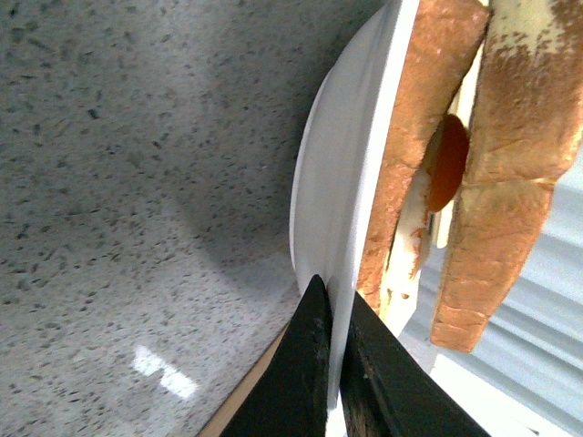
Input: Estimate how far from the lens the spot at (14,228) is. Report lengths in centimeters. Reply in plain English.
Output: Seen from the camera, the spot at (14,228) lies at a depth of 8.9 cm.
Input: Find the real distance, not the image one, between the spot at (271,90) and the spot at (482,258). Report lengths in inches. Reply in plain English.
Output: The Euclidean distance from the spot at (271,90) to the spot at (482,258) measures 3.6 in.
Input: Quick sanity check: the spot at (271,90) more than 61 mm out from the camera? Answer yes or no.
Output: Yes
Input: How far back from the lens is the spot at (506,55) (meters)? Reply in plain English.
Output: The distance from the camera to the spot at (506,55) is 0.093 m.
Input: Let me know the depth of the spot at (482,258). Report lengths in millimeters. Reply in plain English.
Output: From where the picture was taken, the spot at (482,258) is about 112 mm away.
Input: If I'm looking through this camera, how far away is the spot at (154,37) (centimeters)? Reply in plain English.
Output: Relative to the camera, the spot at (154,37) sits at a depth of 9.5 cm.
